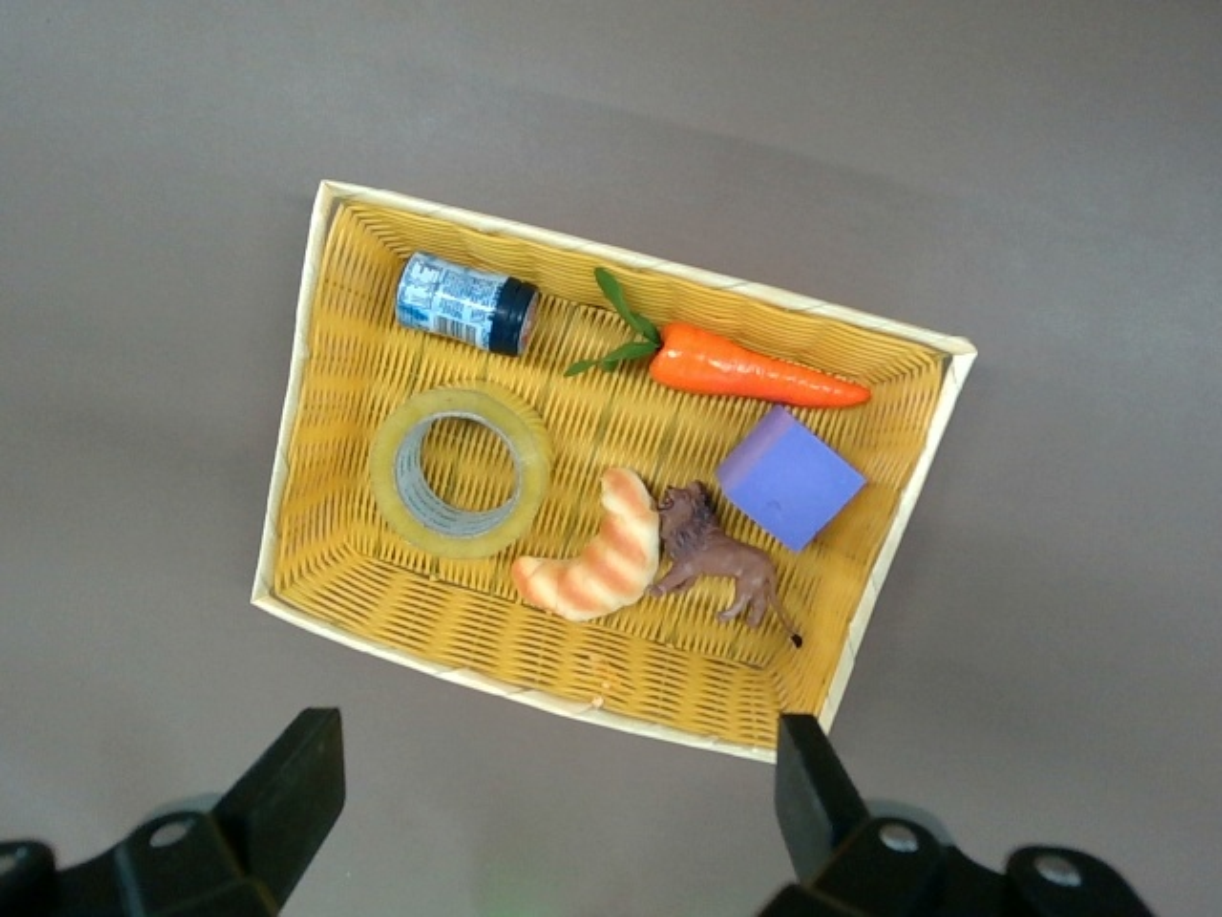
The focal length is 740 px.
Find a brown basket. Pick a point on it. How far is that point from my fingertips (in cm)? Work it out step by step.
Where the fingertips would meet: at (567, 730), depth: about 16.4 cm
Brown basket: at (659, 669), depth: about 51.4 cm
Forward = object depth - fingertip depth = 51.4 - 16.4 = 35.0 cm
Right of the fingertips: about 4.1 cm
Down from the fingertips: about 8.5 cm
Distance = sqrt(forward^2 + right^2 + down^2) = sqrt(35.0^2 + 4.1^2 + 8.5^2) = 36.2 cm
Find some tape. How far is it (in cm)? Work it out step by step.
Location: (443, 530)
Edge pixels: (371, 469), (548, 469)
Size in pixels = 548 - 371 = 177 px
Actual size: about 11.2 cm
Depth = focal length * actual size / size in pixels = 740 * 11.2 / 177 = 46.8 cm
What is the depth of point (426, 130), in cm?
47.4
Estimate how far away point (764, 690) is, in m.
0.514
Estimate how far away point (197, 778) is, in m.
0.584
